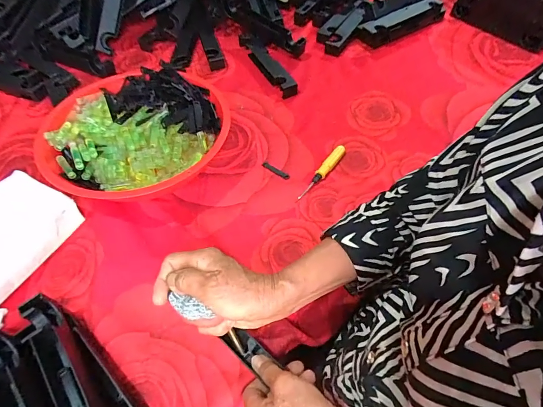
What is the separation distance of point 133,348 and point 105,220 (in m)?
0.164

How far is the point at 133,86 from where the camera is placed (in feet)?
1.680

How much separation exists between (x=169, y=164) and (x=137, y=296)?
0.615ft

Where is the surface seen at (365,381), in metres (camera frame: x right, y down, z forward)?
(0.088, 0.167, 0.320)

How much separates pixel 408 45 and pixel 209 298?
0.674m

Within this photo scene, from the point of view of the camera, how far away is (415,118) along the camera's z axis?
1.923 ft

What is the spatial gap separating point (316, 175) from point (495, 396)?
1.182 feet

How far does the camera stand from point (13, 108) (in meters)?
0.612

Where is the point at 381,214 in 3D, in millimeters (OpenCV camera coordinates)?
(115, 12, 356)

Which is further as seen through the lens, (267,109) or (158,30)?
(158,30)

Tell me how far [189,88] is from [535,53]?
677mm

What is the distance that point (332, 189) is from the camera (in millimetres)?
494

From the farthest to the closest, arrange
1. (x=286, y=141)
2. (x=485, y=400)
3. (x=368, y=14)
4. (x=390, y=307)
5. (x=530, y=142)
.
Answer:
(x=368, y=14), (x=286, y=141), (x=390, y=307), (x=530, y=142), (x=485, y=400)

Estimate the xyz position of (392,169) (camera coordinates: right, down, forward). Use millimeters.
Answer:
(181, -51, 513)

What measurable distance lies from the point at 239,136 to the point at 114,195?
0.749 ft

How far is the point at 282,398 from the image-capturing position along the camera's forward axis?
0.933ft

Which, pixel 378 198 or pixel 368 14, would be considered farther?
pixel 368 14

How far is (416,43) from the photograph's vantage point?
2.336 ft

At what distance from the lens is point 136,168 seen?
46.8 cm

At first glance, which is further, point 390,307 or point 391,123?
point 391,123

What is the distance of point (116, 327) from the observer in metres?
0.370

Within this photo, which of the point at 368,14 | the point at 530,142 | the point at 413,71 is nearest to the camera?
the point at 530,142

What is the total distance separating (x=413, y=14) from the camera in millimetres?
686
